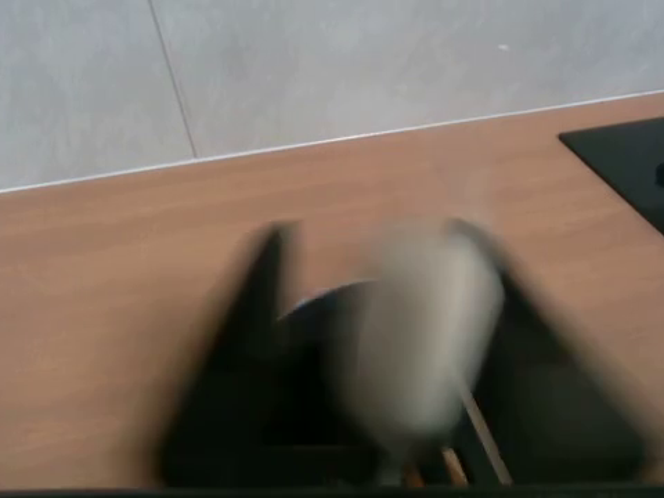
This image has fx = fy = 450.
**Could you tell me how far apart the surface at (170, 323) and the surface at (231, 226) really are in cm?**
14.5

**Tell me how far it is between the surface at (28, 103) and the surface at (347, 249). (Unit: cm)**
42.5

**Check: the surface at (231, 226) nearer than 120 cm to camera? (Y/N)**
Y

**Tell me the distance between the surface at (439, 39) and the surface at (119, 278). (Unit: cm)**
49.7

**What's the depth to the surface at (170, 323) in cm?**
43.4

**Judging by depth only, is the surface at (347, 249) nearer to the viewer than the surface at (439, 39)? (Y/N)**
Y

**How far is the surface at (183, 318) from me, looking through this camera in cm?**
43.6

